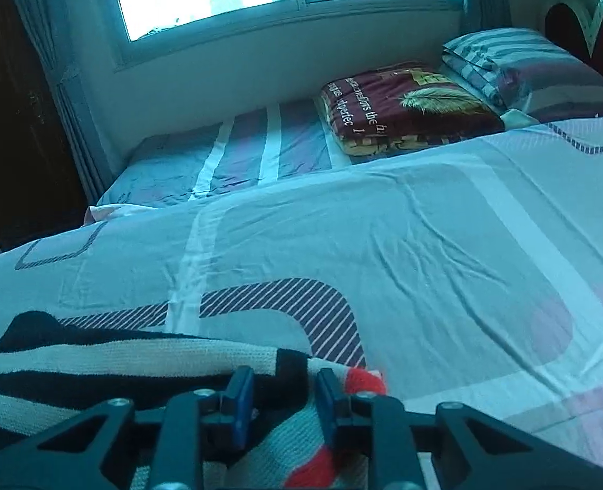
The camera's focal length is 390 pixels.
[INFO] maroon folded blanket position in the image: [404, 104]
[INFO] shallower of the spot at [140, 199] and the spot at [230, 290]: spot at [230, 290]
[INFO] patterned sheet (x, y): [457, 257]
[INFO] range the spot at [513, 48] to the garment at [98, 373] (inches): 58.3
